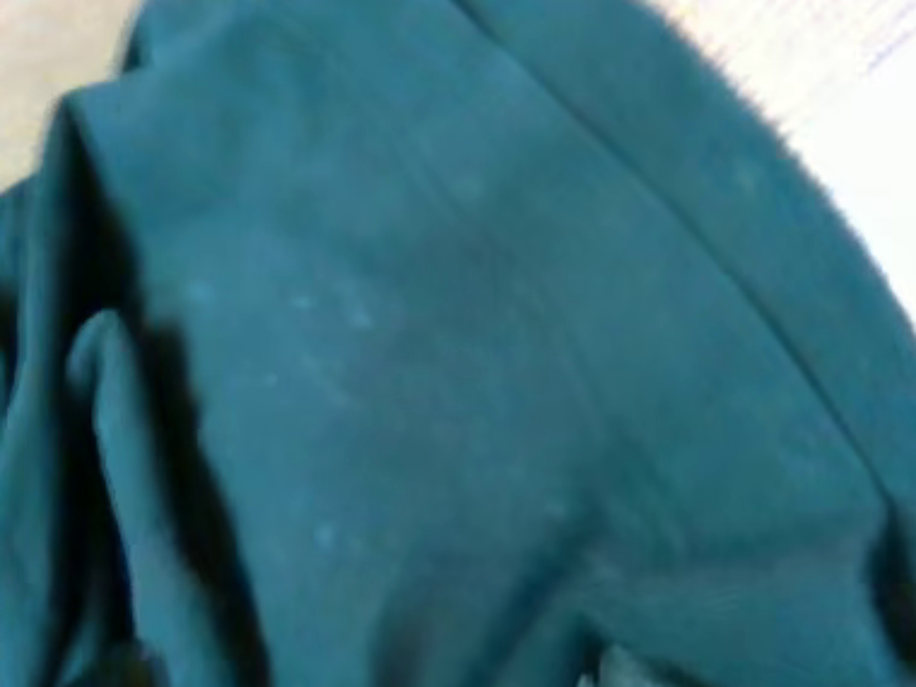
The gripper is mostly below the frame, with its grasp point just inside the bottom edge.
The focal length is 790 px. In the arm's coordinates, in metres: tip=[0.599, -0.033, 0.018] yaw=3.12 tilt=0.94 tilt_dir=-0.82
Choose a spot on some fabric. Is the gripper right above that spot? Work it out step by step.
Fabric: pixel (500, 485)
Spot straight below the gripper: (526, 658)
Gap right in the picture ≈ -0.003 m
Gap up in the picture ≈ 0.026 m
Picture right, in the arm's axes = (cos(yaw), sin(yaw)) = (cos(3.12), sin(3.12)) = (-1.000, 0.022)
Picture up, in the arm's axes = (-sin(yaw), cos(yaw)) = (-0.022, -1.000)
Move = gap right × picture right + gap up × picture up = -0.003 × (-1.000, 0.022) + 0.026 × (-0.022, -1.000) = (0.002, -0.026) m
New position = tip + move = (0.599, -0.033) + (0.002, -0.026) = (0.601, -0.059) m
Distance to move = √(0.002² + (-0.026)²) = 0.026 m
Lined up (within 0.02 m)? 0.026 ≥ 0.02, so no
